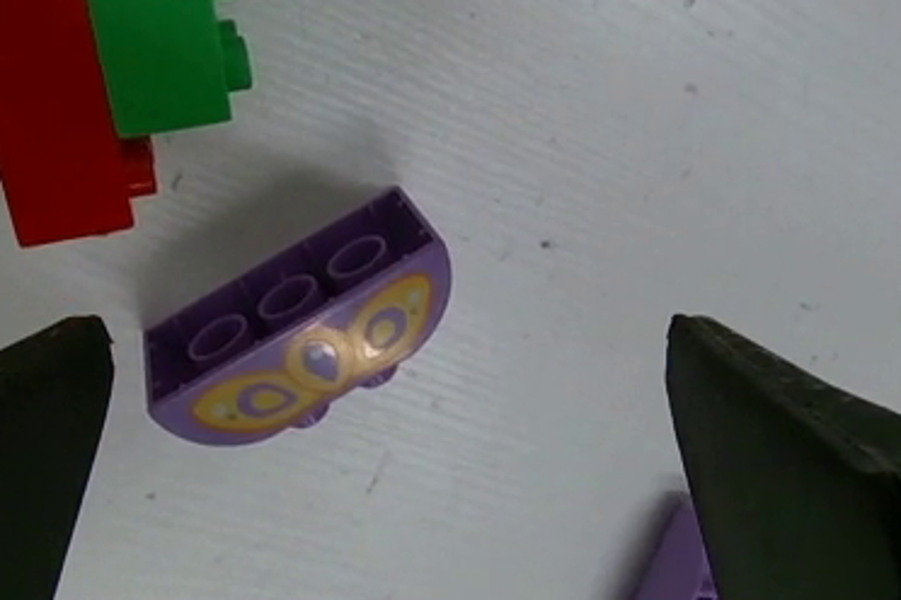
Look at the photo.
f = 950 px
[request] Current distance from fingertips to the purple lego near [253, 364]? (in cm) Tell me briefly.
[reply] The purple lego near [253, 364] sits 3.7 cm from the gripper's fingertips.
